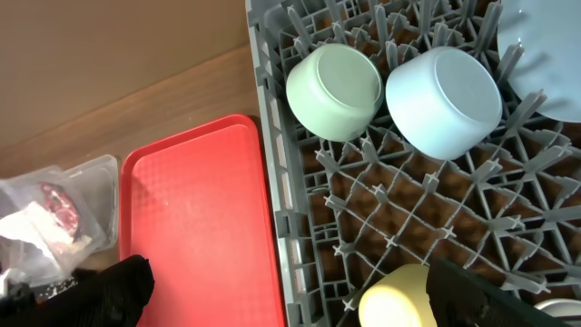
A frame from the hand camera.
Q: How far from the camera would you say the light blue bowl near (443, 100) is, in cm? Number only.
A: 26.4
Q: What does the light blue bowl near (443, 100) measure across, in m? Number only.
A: 0.111
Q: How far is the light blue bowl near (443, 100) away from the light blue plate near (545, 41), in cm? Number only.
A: 14.1
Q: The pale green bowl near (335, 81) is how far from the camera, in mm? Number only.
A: 322
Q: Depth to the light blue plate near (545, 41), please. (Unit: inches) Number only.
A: 11.6
